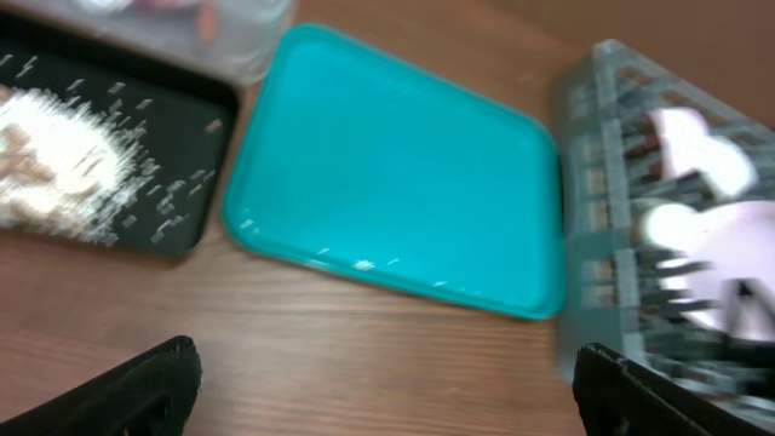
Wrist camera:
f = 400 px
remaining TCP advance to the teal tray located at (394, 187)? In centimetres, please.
Roughly 36.3 cm

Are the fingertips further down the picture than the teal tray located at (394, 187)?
Yes

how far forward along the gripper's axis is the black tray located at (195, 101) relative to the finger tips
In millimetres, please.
Roughly 342 mm

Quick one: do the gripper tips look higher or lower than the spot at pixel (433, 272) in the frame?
Lower

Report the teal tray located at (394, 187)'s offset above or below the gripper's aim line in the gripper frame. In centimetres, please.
9.8 cm down

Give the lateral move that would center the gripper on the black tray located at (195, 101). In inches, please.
7.8 in to the left

